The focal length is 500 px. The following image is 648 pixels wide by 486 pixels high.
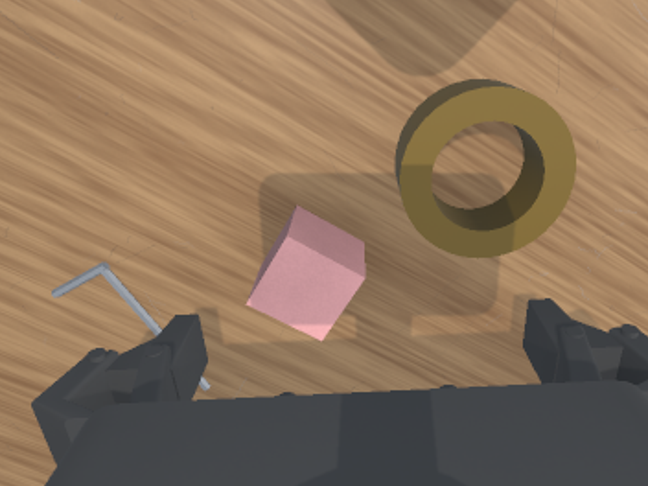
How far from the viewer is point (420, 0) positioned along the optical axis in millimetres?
136

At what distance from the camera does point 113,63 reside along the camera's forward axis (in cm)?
15.0

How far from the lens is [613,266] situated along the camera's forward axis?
16.5 centimetres

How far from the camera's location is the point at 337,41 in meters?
0.14

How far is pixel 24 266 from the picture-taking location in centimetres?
17.9

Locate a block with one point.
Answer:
[310, 275]

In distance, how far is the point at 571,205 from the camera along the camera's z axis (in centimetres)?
15.7

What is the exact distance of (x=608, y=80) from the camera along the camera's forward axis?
14.0 centimetres

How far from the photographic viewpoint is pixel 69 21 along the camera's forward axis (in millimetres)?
146

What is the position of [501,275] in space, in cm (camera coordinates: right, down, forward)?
(6.4, 1.1, 16.9)

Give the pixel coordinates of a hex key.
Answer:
[124, 295]
